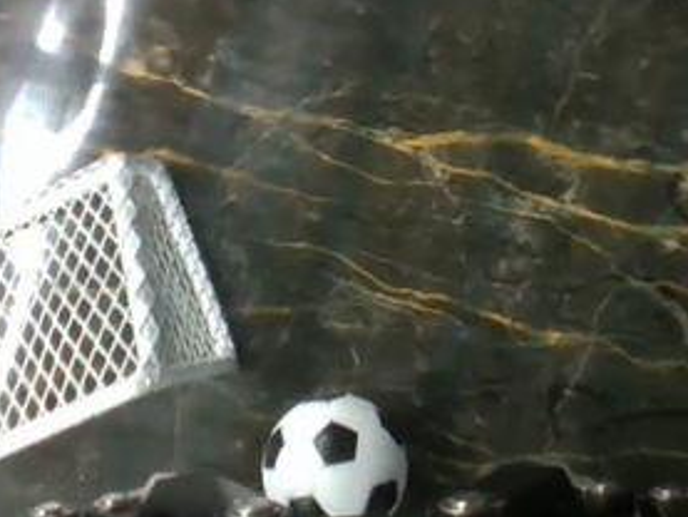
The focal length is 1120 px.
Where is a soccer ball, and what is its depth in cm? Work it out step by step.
Position in the image: (331, 453)
Endpoints: (263, 459), (404, 454)
Span in the image = sqrt((404 - 263)**2 + (459 - 454)**2) = 141 px
Physical span ~ 3.4 cm
Distance = focal length * physical span / span in the image = 1120 * 3.4 / 141 = 27.0 cm
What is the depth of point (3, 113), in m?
0.33
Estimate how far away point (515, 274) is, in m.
0.29
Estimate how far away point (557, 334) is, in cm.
28.8
